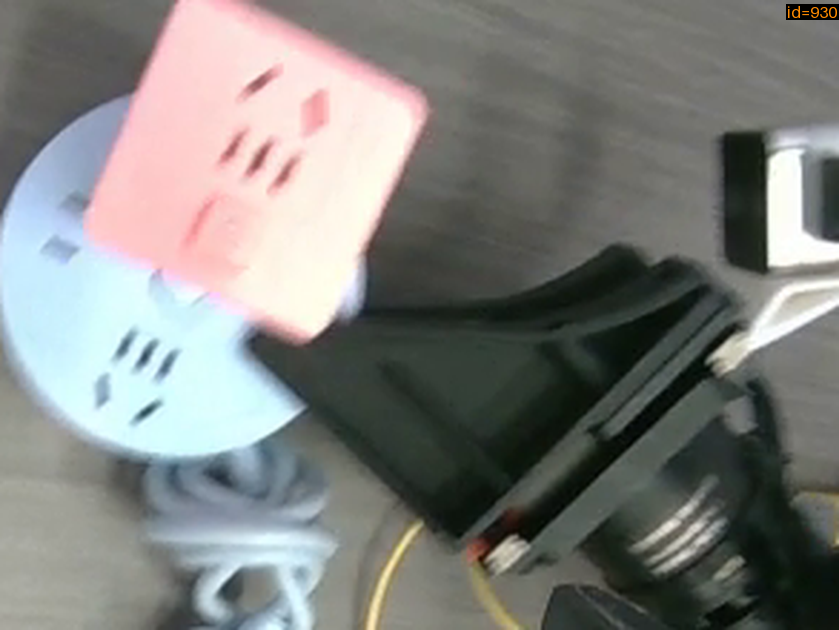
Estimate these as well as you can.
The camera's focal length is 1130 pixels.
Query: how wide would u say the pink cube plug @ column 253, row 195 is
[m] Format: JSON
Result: {"value_m": 0.059}
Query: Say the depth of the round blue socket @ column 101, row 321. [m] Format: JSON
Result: {"value_m": 0.300}
